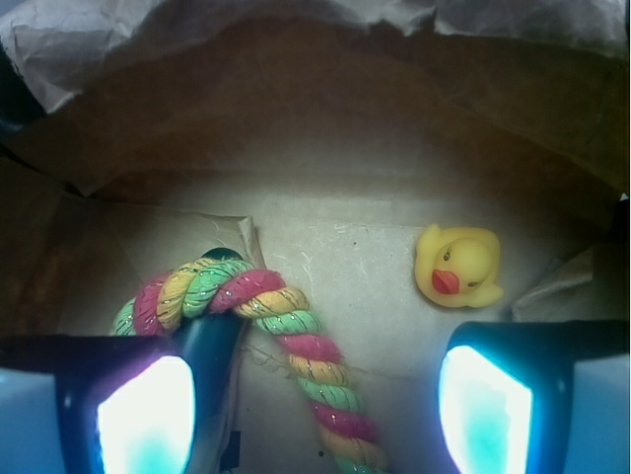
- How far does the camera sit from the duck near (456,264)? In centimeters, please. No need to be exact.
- 11 centimeters
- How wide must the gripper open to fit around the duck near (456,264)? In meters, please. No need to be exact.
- 0.03 meters
